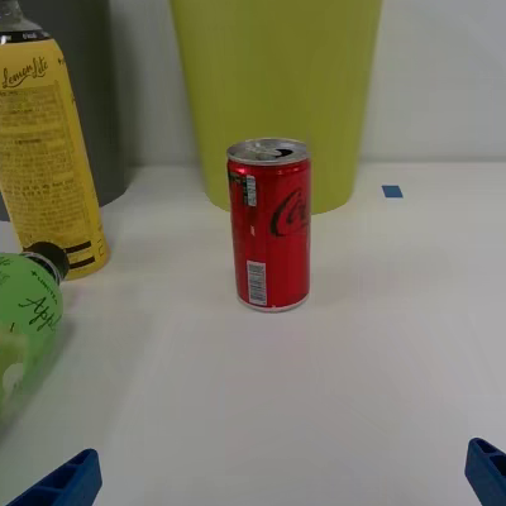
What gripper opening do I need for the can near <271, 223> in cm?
4.9 centimeters.

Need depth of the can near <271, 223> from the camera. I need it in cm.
30.1 centimeters.

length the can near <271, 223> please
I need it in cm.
11.1 centimeters.

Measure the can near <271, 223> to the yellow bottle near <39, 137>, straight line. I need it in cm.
16.8 centimeters.

